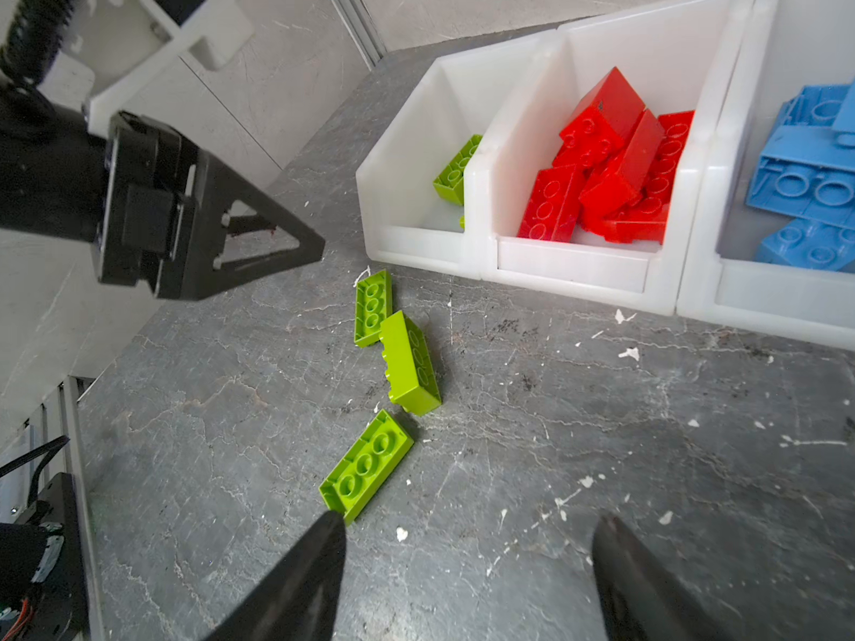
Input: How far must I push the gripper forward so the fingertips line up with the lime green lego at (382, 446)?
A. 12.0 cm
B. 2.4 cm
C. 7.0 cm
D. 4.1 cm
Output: A.
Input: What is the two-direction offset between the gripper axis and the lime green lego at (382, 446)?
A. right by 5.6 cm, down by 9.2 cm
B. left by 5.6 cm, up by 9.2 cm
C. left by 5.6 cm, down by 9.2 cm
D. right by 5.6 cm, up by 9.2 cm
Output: C.
